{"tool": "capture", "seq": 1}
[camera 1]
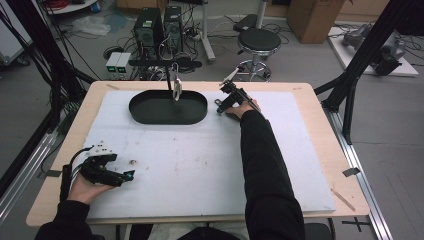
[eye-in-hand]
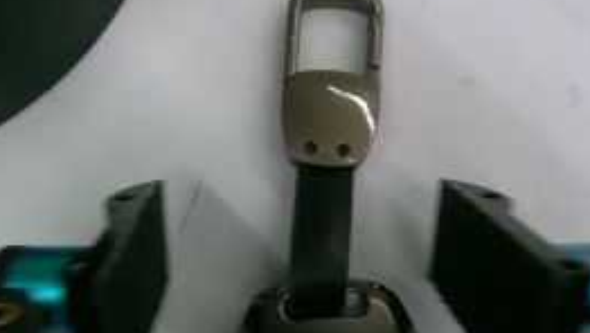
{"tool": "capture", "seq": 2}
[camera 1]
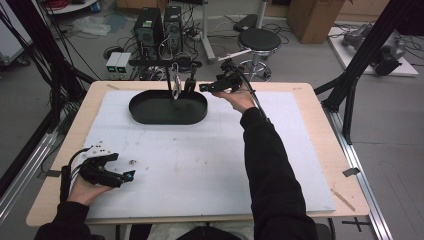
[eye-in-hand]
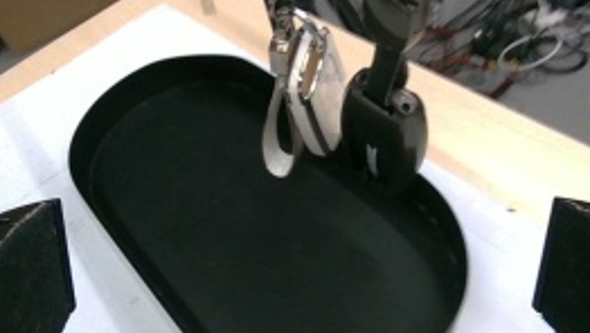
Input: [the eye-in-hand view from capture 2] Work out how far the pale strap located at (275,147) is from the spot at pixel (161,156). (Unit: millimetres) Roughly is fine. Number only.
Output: 134
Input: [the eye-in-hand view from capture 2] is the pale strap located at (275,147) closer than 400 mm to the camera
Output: Yes
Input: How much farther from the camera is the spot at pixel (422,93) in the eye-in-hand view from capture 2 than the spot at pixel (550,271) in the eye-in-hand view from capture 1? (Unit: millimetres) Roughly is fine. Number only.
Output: 321
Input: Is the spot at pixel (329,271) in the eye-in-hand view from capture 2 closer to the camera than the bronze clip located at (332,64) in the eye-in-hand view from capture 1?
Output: No
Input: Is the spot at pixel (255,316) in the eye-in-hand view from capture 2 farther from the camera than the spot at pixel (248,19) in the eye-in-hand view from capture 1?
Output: Yes
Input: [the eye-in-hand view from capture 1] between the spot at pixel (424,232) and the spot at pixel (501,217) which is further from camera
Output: spot at pixel (424,232)
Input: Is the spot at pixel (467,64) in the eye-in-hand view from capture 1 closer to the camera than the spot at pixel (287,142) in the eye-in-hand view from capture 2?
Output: Yes
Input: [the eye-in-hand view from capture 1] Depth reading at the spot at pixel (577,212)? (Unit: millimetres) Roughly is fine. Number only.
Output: 111
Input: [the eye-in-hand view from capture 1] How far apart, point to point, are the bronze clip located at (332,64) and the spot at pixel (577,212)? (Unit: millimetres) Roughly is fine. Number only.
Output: 63
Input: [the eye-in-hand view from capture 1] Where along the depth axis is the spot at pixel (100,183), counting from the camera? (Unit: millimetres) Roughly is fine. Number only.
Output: 108
